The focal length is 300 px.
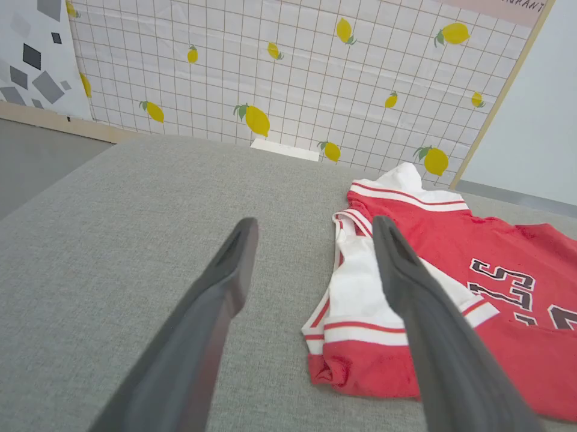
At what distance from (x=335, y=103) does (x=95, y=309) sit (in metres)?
0.813

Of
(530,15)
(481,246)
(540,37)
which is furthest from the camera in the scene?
(540,37)

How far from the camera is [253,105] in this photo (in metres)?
0.911

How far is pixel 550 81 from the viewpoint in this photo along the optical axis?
34.75 inches

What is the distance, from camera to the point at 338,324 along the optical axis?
227 millimetres

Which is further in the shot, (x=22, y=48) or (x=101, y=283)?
(x=22, y=48)

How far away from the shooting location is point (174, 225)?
0.991ft

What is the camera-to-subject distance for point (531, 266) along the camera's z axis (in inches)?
12.44

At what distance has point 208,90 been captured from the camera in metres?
0.902

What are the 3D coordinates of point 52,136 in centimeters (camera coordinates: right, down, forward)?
(-87.6, -29.7, 108.9)

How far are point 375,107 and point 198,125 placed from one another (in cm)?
57.5

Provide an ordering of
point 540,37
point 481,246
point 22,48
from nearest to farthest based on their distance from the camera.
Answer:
point 481,246, point 540,37, point 22,48

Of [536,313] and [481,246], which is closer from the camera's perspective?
[536,313]

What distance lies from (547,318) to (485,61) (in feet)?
2.477

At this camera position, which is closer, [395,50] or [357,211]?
[357,211]

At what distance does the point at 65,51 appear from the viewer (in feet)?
2.923

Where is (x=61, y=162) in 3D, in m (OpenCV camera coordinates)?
(-0.762, -0.182, 0.991)

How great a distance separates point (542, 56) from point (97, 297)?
50.01 inches

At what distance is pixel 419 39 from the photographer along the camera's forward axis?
0.731m

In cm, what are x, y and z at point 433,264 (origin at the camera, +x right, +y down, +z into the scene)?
(14.9, 5.0, 29.5)

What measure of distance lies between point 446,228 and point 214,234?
0.267 metres

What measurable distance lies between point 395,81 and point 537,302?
0.710 m

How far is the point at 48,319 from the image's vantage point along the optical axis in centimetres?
21.9
